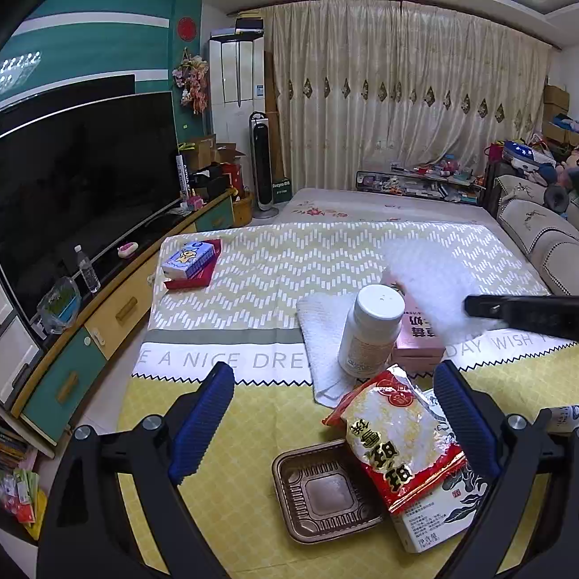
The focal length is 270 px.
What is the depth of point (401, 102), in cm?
219.9
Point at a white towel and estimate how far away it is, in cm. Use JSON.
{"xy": [321, 312], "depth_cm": 30.1}
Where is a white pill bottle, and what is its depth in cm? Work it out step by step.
Position in the image: (373, 324)
Endpoints: (345, 323), (395, 339)
Size in the image = sqrt((395 - 345)^2 + (339 - 323)^2) = 52 px
Real size: about 4.2 cm
Distance from the camera = focal length * real size / size in the image = 270 * 4.2 / 52 = 21.8 cm
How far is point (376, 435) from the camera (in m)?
0.161
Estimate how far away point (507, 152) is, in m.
1.854
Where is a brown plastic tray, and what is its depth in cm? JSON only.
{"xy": [328, 499], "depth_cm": 16.1}
